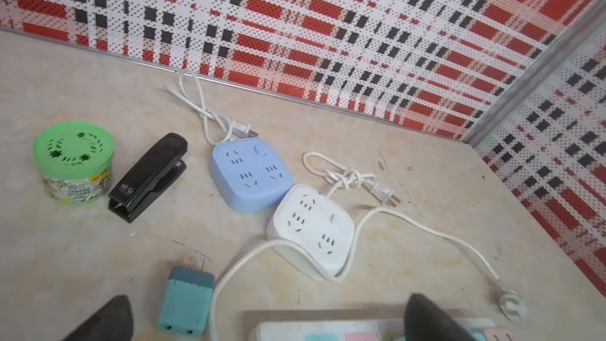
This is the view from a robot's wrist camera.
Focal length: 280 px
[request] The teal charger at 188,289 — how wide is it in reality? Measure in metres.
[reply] Approximately 0.039 metres.
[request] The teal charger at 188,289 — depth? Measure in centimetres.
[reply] Approximately 24.7 centimetres.
